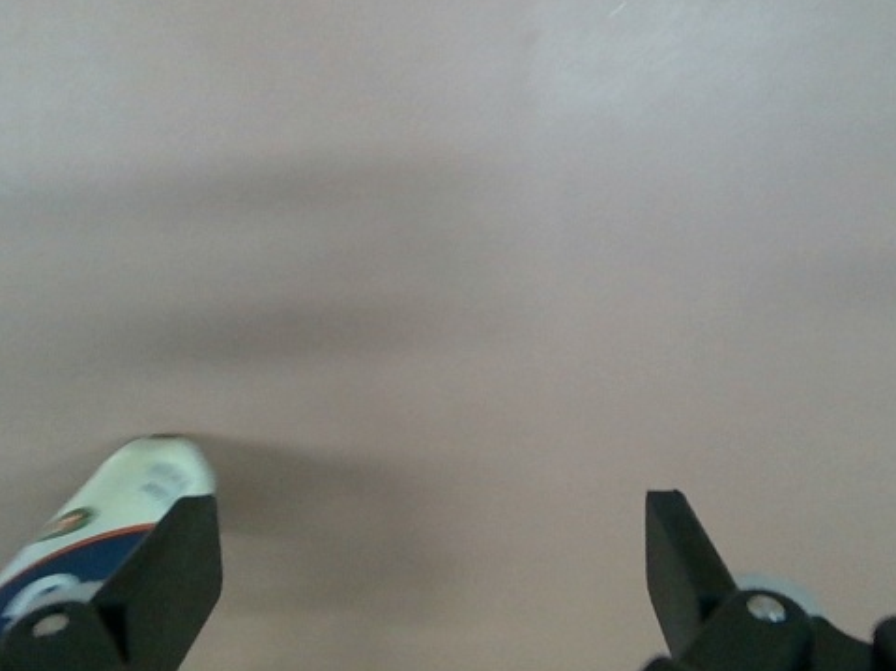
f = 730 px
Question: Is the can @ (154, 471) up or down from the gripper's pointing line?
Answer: down

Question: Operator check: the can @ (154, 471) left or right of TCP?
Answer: left

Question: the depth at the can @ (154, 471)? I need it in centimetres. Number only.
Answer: 44.2

